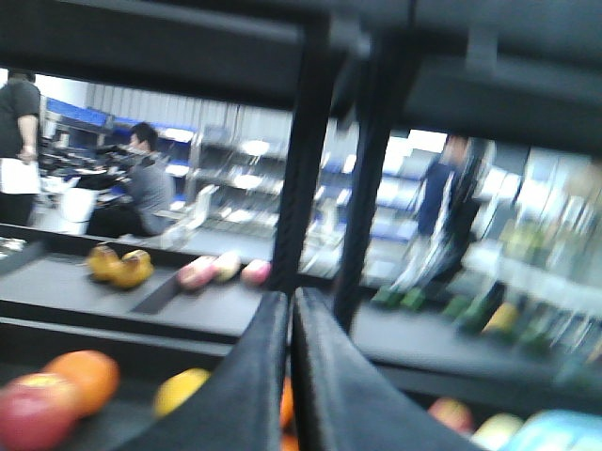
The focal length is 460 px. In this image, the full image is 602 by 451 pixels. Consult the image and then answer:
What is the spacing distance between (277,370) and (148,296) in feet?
3.765

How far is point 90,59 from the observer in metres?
0.781

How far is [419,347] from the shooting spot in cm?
128.1

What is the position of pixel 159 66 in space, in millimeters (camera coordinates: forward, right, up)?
(780, -218, 234)

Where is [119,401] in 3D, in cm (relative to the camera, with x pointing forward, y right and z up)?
(74.0, -26.8, -30.9)

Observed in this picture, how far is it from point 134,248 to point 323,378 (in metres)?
1.565

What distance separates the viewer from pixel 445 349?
1323mm

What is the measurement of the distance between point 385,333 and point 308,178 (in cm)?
70.3

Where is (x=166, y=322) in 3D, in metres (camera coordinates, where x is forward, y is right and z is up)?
(0.920, -0.244, -0.230)

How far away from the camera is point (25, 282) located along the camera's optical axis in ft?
3.960

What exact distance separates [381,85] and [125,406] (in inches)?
25.19

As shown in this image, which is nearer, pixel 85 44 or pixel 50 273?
pixel 85 44

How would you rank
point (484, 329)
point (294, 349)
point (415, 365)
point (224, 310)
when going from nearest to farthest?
point (294, 349) < point (415, 365) < point (224, 310) < point (484, 329)

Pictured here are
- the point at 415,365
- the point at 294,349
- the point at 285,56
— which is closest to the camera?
the point at 294,349

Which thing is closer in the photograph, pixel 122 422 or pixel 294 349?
pixel 294 349

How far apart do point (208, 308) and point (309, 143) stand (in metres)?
0.664

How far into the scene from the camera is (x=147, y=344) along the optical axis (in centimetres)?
80.9

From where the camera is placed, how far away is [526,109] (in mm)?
728

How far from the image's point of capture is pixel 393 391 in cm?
7.5

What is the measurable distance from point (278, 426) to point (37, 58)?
91.4cm

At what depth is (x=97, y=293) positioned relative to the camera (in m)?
1.228

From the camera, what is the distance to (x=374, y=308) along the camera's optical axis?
1603 mm
